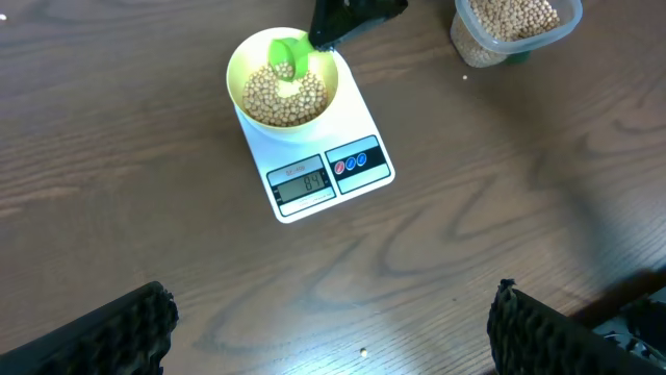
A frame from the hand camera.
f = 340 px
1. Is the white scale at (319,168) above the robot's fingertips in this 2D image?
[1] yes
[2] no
1
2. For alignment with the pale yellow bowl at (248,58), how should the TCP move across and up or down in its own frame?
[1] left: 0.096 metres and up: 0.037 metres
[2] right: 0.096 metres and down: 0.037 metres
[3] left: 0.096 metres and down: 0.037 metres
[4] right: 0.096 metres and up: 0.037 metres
1
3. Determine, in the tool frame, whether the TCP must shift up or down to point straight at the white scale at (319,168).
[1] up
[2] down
2
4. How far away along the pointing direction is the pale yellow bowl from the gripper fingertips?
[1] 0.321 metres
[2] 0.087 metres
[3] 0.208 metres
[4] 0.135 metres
1
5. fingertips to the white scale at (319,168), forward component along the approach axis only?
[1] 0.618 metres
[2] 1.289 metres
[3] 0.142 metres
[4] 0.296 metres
4
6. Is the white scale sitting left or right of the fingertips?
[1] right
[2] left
2
